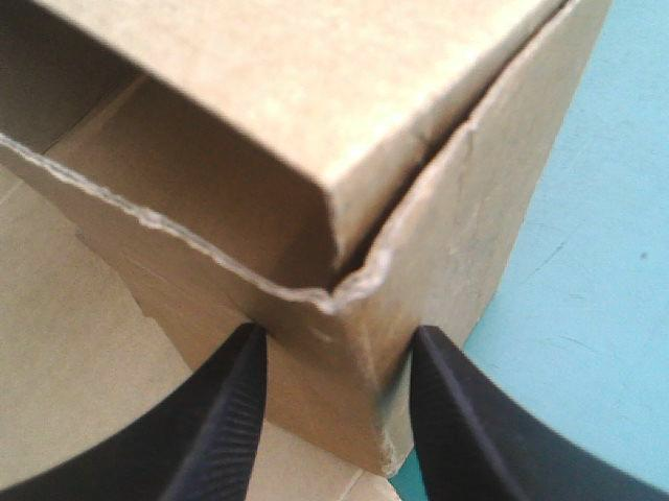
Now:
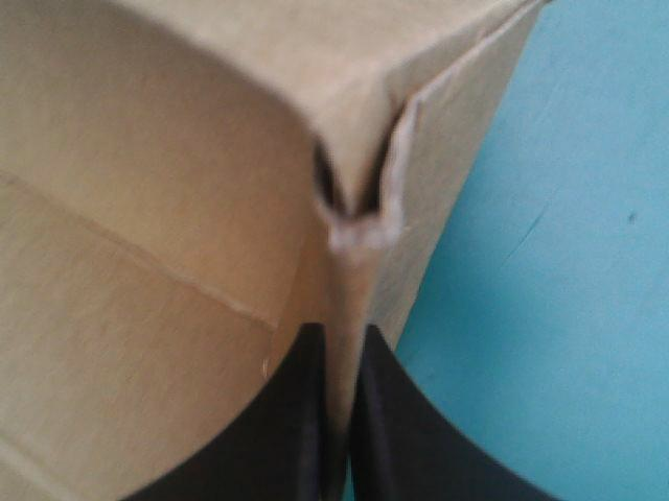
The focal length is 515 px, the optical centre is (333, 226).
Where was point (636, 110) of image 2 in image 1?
[644, 176]
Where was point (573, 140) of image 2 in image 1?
[593, 190]
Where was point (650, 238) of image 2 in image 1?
[657, 274]
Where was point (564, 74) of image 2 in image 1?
[588, 144]
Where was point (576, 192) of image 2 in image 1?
[594, 229]
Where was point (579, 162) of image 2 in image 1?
[598, 207]
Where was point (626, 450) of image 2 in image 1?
[637, 469]
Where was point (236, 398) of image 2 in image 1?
hidden
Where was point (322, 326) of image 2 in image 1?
on the gripper
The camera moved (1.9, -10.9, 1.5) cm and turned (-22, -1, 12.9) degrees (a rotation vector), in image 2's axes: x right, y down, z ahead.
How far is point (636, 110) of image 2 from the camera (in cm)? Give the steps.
In image 1: (644, 176)
Lens distortion: small
Without the rotation = (644, 176) rotated by (22, 1, -12.9) degrees = (659, -129)
Disparity in y = -129 − 110 = -239 px
Pixels from centre = -129 − 226 = -355 px
Depth = (focal length × move down − pixels from centre × move ahead) / disparity = (515 × (-10.9) − (-355) × 1.5) / (-239) = (-5613.5 − (-532.5)) / (-239) = -5081 / (-239) = 21.3 cm
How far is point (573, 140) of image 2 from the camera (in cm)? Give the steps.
In image 1: (593, 190)
Lens distortion: small
Without the rotation = (593, 190) rotated by (22, 1, -12.9) degrees = (600, -96)
Disparity in y = -96 − 140 = -236 px
Pixels from centre = -96 − 226 = -322 px
Depth = (focal length × move down − pixels from centre × move ahead) / disparity = (515 × (-10.9) − (-322) × 1.5) / (-236) = (-5613.5 − (-483)) / (-236) = -5130.5 / (-236) = 21.7 cm
